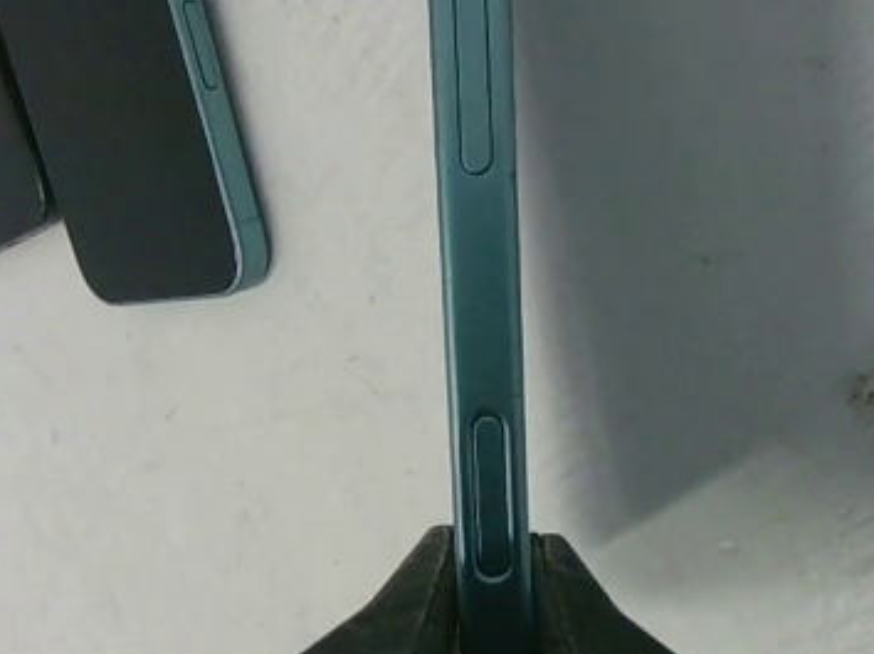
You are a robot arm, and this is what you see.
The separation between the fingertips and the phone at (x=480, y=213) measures six centimetres.
